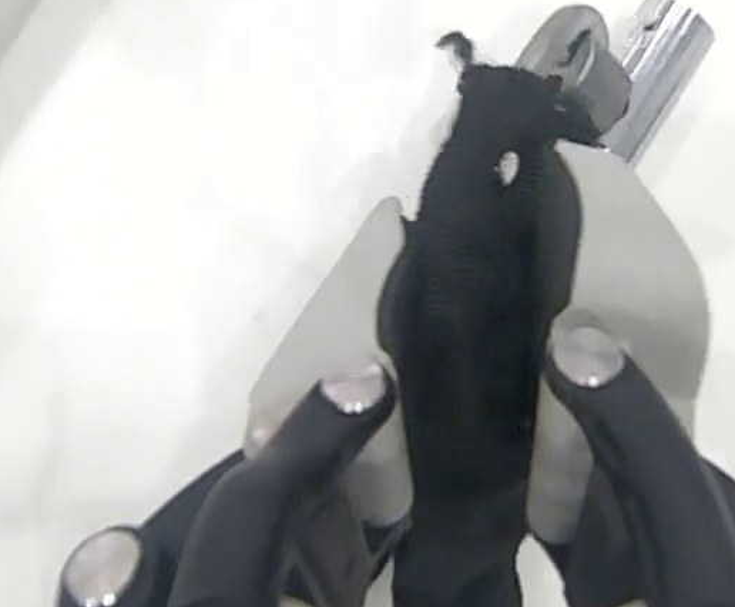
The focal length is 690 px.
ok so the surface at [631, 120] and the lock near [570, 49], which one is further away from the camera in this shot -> surface at [631, 120]
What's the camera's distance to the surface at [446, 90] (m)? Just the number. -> 0.150
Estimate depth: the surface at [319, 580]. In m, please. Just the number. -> 0.083
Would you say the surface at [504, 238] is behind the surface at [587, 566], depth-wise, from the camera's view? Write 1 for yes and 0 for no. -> 1
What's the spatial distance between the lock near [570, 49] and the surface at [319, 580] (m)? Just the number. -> 0.094
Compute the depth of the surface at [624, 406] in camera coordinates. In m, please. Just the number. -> 0.078
